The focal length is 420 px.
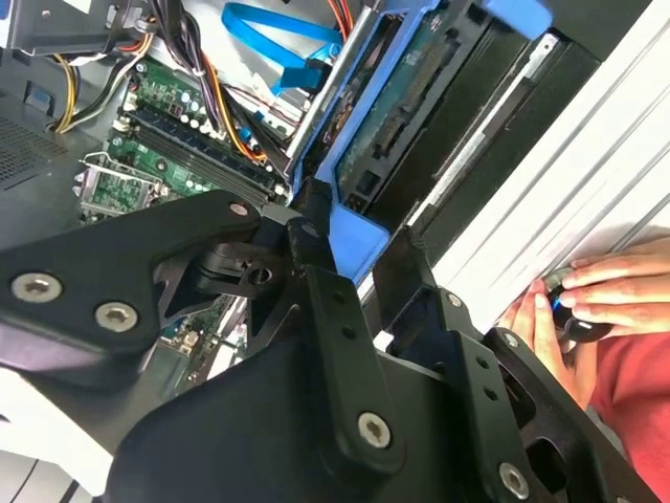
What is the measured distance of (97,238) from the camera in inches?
3.01

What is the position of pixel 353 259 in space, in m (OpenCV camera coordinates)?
(0.007, 0.003, 0.136)

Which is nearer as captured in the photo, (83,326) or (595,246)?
(83,326)

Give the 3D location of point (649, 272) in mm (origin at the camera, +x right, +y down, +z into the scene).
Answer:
(282, 21, 366)

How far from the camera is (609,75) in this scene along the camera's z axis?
13.58 inches

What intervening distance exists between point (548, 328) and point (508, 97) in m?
0.295

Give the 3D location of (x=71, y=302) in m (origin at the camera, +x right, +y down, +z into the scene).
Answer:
(-0.040, 0.008, 0.063)

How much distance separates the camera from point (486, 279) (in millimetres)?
445

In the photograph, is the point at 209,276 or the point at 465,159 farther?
the point at 465,159

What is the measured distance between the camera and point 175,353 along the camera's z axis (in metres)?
0.435

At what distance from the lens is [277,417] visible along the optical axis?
65 mm

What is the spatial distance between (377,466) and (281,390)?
0.020m

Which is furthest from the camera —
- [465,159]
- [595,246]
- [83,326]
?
[595,246]

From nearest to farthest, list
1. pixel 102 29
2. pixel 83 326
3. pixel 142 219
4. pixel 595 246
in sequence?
pixel 83 326
pixel 142 219
pixel 102 29
pixel 595 246

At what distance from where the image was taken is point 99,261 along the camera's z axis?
7.2 centimetres

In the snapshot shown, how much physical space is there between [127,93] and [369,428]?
37.9 cm

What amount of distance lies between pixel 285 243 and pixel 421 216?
135 millimetres

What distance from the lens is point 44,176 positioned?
0.319m

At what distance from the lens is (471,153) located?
0.701 ft

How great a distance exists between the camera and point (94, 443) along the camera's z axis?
58 mm

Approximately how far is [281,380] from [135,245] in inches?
1.50

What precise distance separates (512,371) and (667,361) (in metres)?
0.577
